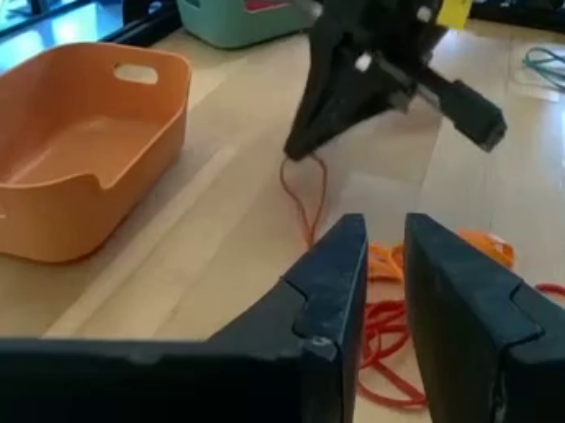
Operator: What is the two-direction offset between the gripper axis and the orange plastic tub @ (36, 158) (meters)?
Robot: 0.198 m left, 0.067 m down
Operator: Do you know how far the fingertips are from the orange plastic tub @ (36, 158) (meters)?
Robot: About 0.301 m
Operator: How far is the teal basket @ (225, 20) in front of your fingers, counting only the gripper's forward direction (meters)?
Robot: About 0.406 m
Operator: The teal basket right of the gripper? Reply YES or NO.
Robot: NO
